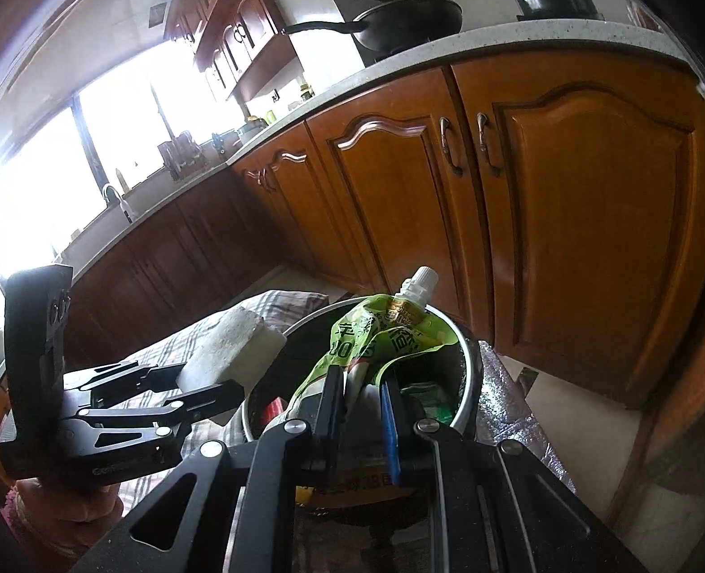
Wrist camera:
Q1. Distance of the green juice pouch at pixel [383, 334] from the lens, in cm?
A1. 13.7

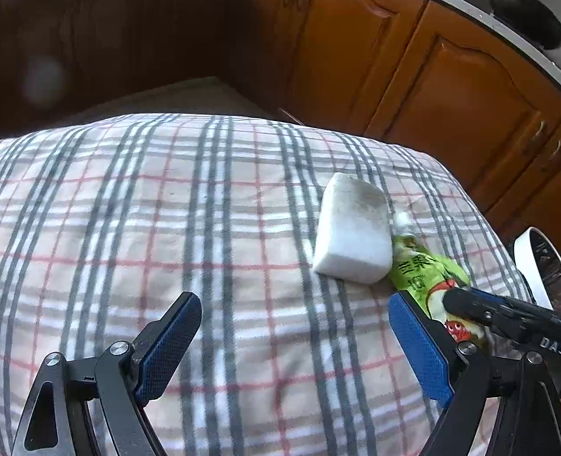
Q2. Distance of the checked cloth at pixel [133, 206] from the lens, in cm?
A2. 17.9

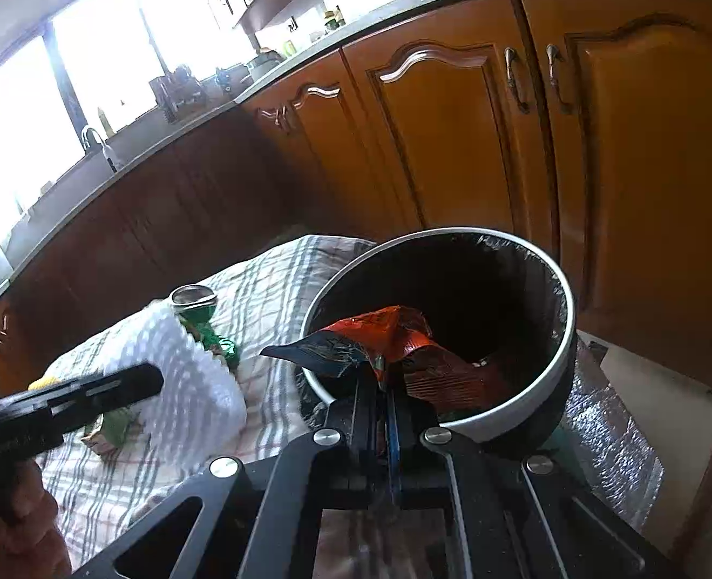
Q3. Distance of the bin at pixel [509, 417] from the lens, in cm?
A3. 15.7

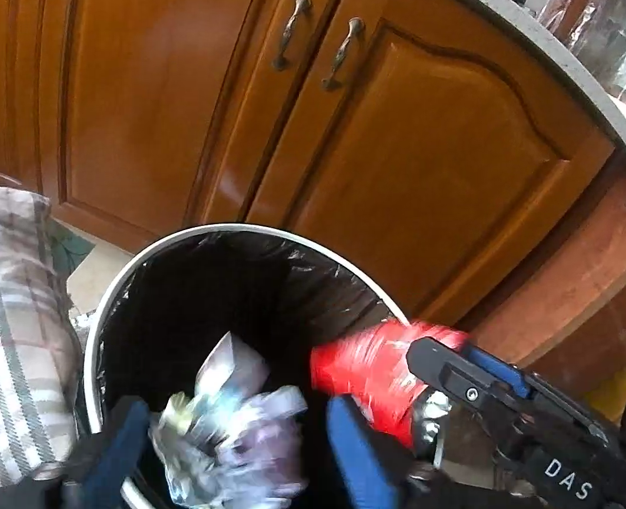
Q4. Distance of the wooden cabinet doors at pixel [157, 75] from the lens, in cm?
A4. 47.0

